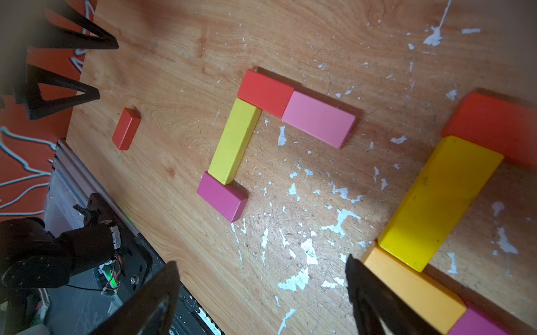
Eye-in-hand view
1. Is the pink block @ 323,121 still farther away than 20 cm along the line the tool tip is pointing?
No.
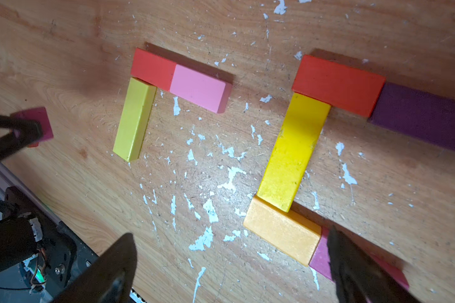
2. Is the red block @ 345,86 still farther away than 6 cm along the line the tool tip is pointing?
Yes.
